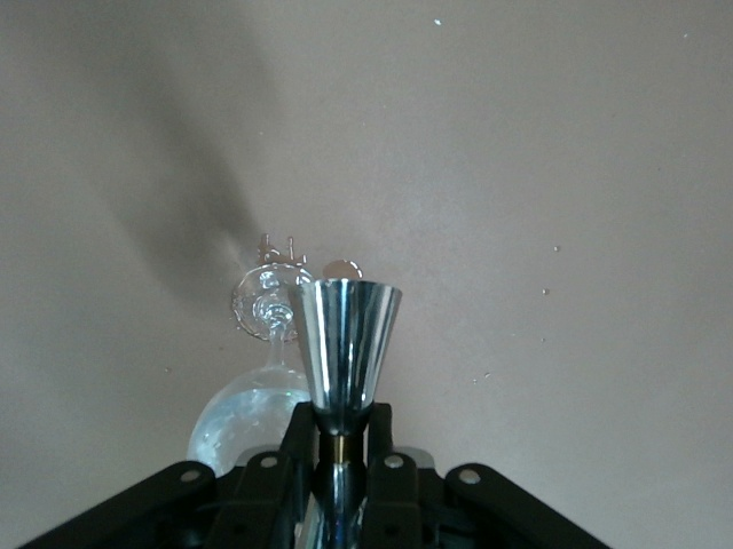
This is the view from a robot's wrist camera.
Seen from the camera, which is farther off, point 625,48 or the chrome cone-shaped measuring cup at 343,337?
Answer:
point 625,48
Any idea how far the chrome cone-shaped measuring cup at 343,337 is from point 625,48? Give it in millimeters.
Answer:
about 286 millimeters
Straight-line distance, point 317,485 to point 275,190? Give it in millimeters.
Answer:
about 209 millimeters
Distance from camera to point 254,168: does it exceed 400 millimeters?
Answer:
no
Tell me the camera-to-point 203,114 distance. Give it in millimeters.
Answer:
about 270 millimeters
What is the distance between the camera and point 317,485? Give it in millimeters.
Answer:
about 139 millimeters
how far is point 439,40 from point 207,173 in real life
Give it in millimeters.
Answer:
about 167 millimeters
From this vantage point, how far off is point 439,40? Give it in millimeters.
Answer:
about 270 millimeters
